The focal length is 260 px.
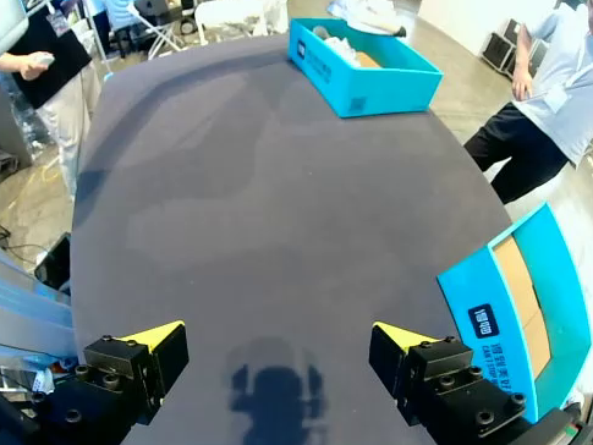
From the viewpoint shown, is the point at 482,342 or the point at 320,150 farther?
the point at 320,150

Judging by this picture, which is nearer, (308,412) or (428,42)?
(308,412)

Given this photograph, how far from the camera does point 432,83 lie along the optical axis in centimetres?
54.3

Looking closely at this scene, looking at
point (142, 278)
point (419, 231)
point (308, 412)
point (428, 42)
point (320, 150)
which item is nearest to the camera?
point (308, 412)

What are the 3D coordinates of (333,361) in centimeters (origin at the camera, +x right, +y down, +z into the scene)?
(5.6, 20.0, 33.2)

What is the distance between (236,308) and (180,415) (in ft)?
0.633

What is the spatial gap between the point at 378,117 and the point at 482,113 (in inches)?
104.08

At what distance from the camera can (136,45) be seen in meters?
2.257

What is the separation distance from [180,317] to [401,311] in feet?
1.141

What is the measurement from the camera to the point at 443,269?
416mm

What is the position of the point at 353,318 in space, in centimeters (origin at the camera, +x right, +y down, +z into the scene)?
(8.9, 14.4, 36.5)

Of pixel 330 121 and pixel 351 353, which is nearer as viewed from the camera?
pixel 351 353

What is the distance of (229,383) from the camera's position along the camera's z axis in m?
0.302

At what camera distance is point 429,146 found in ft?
1.867

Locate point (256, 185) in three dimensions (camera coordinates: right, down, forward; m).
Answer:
(-0.073, -0.068, 0.461)

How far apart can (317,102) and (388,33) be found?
10.16 inches

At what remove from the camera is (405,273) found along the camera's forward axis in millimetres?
407

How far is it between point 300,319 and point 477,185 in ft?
1.776

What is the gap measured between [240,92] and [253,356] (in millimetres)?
603

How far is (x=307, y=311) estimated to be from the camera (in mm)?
365

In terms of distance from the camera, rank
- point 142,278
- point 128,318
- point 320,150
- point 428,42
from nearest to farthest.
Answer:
point 128,318 → point 142,278 → point 320,150 → point 428,42

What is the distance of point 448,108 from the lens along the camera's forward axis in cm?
203.4

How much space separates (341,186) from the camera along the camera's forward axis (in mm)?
478
